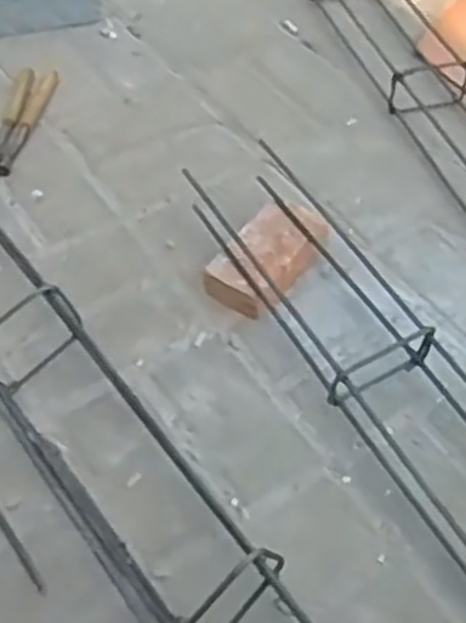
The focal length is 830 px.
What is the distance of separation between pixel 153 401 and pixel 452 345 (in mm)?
335

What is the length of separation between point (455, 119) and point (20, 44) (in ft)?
2.180

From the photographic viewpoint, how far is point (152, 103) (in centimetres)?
120.0

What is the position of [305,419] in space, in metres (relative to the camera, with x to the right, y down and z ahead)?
(0.075, 0.112, 0.865)

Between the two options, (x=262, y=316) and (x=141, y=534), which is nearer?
(x=141, y=534)

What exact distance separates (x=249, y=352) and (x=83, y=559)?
0.281m

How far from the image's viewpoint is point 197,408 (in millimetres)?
879

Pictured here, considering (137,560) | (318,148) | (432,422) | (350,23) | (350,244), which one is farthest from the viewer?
(350,23)

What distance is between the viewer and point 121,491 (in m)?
0.812

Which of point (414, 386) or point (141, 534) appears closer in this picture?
point (141, 534)

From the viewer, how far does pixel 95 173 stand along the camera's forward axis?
43.68 inches

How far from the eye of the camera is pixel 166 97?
1.213 metres

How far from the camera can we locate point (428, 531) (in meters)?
0.778

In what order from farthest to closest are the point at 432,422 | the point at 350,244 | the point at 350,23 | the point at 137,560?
the point at 350,23
the point at 350,244
the point at 432,422
the point at 137,560

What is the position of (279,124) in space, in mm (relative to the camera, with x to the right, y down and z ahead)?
(67, -266, 1190)

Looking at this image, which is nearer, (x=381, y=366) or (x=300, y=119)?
(x=381, y=366)

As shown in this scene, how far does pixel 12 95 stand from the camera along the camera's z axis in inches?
47.28

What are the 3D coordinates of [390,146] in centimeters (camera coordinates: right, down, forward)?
(21.9, -23.0, 115.3)

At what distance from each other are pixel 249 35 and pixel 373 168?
337 millimetres

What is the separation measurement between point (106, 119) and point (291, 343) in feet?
1.517

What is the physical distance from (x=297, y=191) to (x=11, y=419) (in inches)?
18.00

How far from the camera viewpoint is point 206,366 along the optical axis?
2.992 ft

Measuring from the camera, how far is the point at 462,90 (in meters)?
1.183
